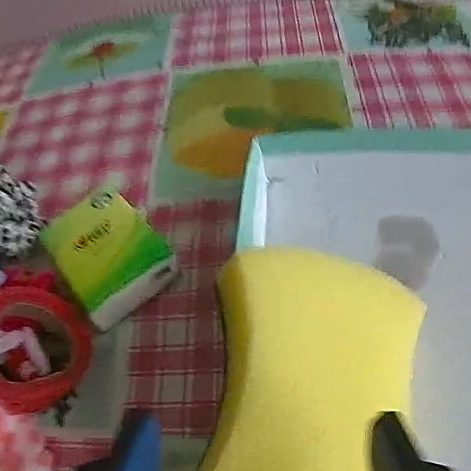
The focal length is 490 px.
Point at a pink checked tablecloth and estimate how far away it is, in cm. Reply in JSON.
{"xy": [109, 130], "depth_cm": 28.9}
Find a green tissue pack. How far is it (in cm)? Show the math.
Position in the image: (109, 257)
Opposite edges: (65, 285), (149, 224)
Span in the image = √((149 − 65)² + (285 − 224)²) = 104 px
True span ≈ 4.8 cm
Distance from the camera = focal length × true span / span in the image = 490 × 4.8 / 104 = 22.6 cm
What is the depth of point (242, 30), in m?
0.329
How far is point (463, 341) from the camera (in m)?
0.190
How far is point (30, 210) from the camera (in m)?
0.240
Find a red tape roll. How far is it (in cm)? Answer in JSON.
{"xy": [26, 356], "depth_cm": 20.1}
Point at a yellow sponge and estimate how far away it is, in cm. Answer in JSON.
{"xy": [314, 391], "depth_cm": 14.4}
